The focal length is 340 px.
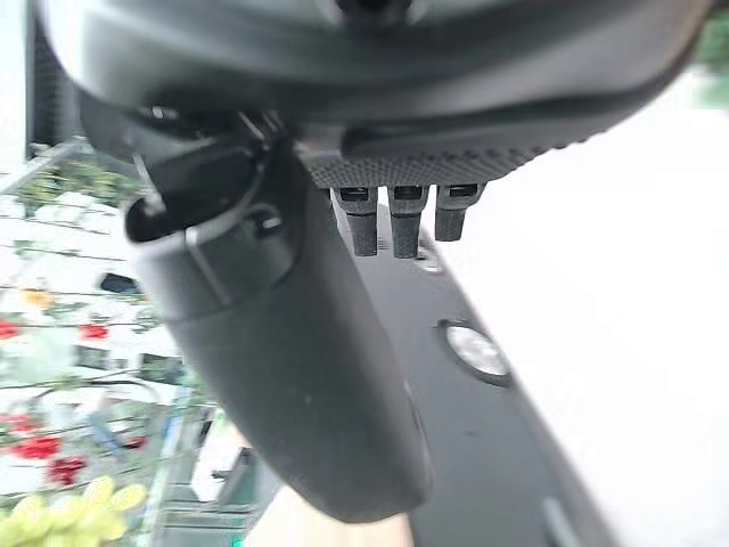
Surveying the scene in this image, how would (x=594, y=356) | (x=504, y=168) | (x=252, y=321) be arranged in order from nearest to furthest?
(x=252, y=321) < (x=504, y=168) < (x=594, y=356)

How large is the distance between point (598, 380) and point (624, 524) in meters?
0.225

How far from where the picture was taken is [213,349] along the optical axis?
5.6 centimetres

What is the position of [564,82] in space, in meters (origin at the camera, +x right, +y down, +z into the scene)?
(0.026, -0.026, 0.044)

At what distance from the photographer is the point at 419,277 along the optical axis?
0.954 metres

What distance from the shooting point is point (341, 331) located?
0.204 feet

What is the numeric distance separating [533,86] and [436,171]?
3.6 cm

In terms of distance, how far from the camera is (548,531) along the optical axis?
0.485 metres

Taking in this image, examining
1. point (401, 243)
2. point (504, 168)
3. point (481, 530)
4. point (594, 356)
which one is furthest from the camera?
point (594, 356)

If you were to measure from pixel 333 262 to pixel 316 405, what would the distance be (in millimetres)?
27

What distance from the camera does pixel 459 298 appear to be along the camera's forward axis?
3.173ft

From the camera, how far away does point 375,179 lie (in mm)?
85

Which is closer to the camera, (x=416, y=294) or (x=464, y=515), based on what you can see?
(x=464, y=515)

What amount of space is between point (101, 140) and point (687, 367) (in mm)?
729

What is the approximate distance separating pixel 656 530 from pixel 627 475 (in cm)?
7.7

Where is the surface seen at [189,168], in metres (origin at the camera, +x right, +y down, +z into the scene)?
(-0.025, -0.017, 0.051)

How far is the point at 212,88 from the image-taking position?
0.147ft

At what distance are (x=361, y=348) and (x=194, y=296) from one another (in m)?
0.032

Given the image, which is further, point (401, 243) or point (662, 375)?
point (662, 375)

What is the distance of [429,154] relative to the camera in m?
0.063

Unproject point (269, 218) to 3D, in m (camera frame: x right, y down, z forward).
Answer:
(-0.013, -0.009, 0.049)

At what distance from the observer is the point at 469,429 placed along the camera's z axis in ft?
1.896
